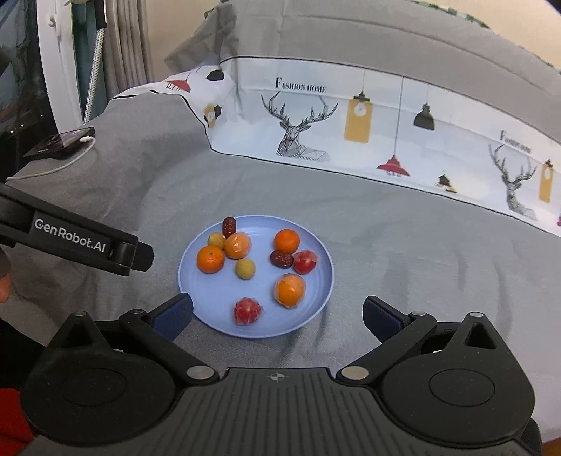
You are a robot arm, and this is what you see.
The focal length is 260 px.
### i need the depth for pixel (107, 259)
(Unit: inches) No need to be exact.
Looks like 4 inches.

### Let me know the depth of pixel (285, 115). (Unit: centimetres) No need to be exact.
It's about 62 centimetres away.

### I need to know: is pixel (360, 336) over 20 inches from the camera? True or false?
false

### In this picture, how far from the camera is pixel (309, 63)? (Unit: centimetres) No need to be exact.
Around 55 centimetres.

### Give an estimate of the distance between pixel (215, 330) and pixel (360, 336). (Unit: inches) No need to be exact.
I'd say 7 inches.

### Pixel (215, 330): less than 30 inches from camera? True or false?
true

